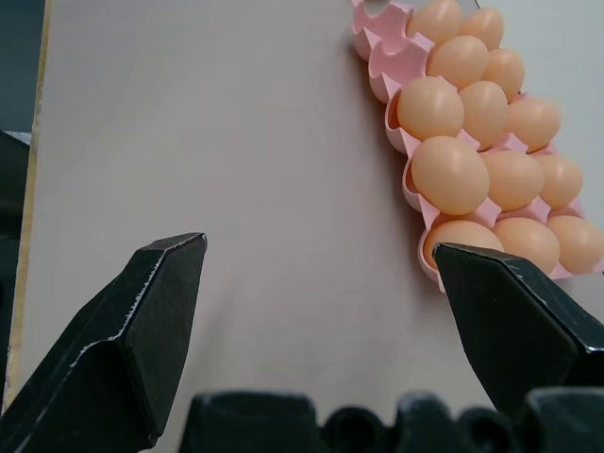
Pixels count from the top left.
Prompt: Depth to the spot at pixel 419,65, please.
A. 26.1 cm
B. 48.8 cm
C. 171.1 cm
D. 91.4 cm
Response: A. 26.1 cm

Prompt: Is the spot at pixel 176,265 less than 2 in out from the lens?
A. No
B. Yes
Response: A. No

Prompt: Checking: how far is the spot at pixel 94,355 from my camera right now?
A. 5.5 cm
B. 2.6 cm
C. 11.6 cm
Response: A. 5.5 cm

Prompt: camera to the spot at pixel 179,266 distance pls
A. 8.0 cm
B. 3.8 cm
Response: A. 8.0 cm

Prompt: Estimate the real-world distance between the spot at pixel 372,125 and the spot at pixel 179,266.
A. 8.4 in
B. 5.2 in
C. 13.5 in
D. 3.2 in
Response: A. 8.4 in

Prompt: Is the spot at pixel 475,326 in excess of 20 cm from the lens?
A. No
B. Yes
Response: A. No

